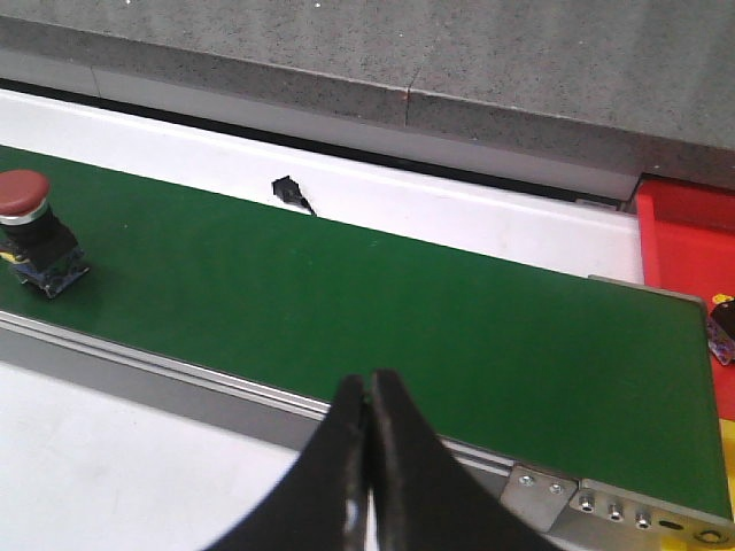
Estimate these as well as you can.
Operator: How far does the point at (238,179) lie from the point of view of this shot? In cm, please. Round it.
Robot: 57
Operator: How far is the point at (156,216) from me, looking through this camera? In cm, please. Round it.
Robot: 42
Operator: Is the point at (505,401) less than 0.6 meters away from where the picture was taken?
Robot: Yes.
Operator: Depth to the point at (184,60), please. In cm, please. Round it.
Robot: 57
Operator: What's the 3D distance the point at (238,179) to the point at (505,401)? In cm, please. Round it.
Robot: 36
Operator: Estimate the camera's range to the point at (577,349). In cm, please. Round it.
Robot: 35
